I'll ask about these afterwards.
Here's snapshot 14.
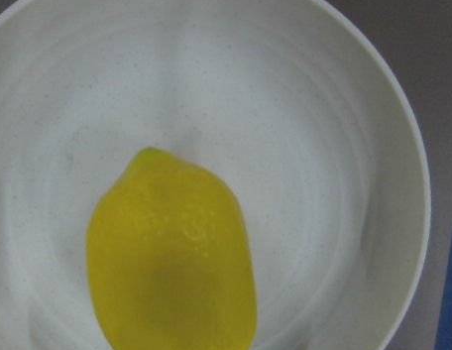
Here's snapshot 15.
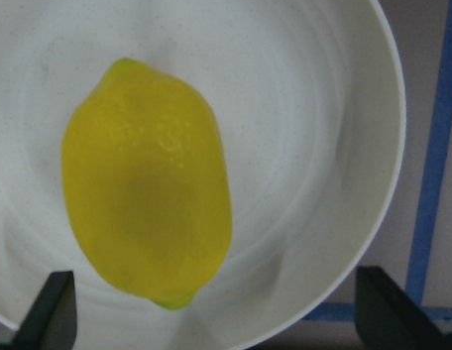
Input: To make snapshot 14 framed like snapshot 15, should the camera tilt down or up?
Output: down
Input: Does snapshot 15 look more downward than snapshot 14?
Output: yes
